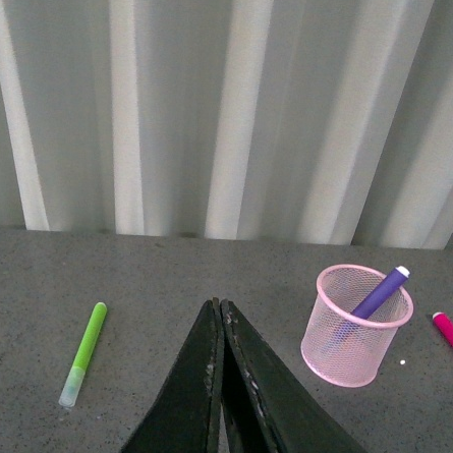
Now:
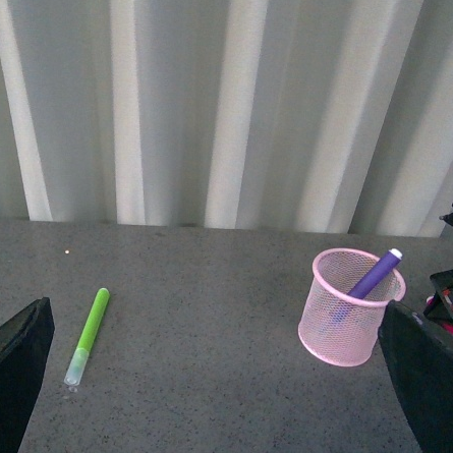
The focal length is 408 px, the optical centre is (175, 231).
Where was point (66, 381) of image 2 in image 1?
[61, 402]
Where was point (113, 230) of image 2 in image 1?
[111, 240]
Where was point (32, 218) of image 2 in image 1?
[28, 227]
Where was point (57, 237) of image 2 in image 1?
[54, 248]
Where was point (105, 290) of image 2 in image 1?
[102, 304]
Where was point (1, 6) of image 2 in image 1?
out of view
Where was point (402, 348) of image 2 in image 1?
on the gripper
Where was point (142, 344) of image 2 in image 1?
[139, 362]
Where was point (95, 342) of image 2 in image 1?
[91, 360]
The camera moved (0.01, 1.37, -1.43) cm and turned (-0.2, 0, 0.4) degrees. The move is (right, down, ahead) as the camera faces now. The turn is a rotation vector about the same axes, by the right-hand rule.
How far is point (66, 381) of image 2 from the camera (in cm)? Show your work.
In image 1: (61, 402)
Lens distortion: small
Corrected for the turn = (61, 402) rotated by (0.2, 0, -0.4) degrees = (62, 401)
Parallax in y = 401 − 381 = 20 px
Pixels from centre = 401 − 231 = 170 px
Depth = (focal length × move down − pixels from centre × move ahead) ÷ parallax = (408 × 1.37 − 170 × (-1.43)) ÷ 20 = (558.96 − (-243.1)) ÷ 20 = 802.06 ÷ 20 = 40.1 cm
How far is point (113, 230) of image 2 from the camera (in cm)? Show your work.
In image 1: (111, 240)
Lens distortion: small
Corrected for the turn = (111, 240) rotated by (0.2, 0, -0.4) degrees = (111, 239)
Parallax in y = 239 − 230 = 9 px, too small to triangulate
Depth by eye ≈ 64.9 cm
